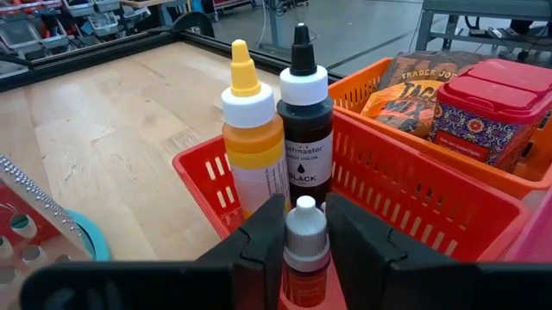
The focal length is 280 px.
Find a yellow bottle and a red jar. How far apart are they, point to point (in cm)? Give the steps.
Yellow bottle: pixel (253, 141), depth ~ 14.3 cm
Red jar: pixel (483, 108), depth ~ 14.1 cm
Gap across the image ~ 11.9 cm
Depth gap = 14.3 - 14.1 = 0.2 cm
Distance = sqrt(gap across the image**2 + depth gap**2) = sqrt(11.9**2 + 0.2**2) = 11.9 cm
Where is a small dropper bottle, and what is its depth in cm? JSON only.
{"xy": [305, 250], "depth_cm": 9.2}
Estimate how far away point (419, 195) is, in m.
0.157
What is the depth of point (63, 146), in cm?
30.9
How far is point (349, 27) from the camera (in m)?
3.578
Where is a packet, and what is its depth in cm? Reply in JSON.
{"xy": [405, 90], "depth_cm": 24.2}
